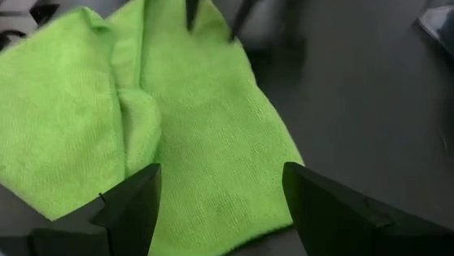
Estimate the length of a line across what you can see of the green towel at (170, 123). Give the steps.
Real span ≈ 17.6 cm
Endpoints: (27, 202), (253, 78)
Span in the image = √((253 - 27)² + (202 - 78)²) = 258 px
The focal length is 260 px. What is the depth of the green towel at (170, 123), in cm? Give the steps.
Distance from the camera = focal length · real span / span in the image = 260 · 17.6 / 258 = 17.7 cm
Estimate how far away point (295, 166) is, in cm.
10.0
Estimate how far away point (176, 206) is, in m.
0.16
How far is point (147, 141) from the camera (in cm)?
16.2
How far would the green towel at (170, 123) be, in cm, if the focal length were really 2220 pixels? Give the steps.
Distance from the camera = focal length · real span / span in the image = 2220 · 17.6 / 258 = 151.4 cm
